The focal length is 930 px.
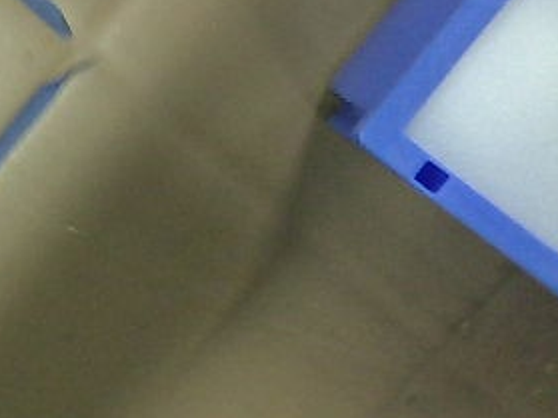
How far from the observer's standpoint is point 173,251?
457mm

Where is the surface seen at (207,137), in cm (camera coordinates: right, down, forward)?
(-3.5, -3.5, 44.5)

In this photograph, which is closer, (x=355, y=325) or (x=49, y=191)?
(x=49, y=191)

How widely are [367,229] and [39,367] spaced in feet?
0.585

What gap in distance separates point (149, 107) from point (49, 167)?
0.186ft

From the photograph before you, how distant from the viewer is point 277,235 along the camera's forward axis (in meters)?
0.463

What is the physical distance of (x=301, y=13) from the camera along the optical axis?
0.437 meters

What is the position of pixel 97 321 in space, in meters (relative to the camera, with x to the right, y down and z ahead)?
(-0.091, 0.056, 0.461)

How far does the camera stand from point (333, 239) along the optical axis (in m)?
0.467

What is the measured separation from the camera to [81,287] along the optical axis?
455 millimetres

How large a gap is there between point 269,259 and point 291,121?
0.070 metres

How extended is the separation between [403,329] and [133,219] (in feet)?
0.482

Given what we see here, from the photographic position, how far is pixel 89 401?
18.51 inches

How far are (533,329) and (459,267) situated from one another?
5.1 cm

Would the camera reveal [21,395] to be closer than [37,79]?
No

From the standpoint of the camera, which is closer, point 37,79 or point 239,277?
point 37,79

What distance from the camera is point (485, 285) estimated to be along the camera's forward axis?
0.482 m

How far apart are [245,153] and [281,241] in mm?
48

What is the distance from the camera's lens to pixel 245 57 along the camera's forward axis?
0.438m

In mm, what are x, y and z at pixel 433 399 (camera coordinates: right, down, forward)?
(77, 96, 494)

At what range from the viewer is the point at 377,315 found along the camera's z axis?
0.479 metres
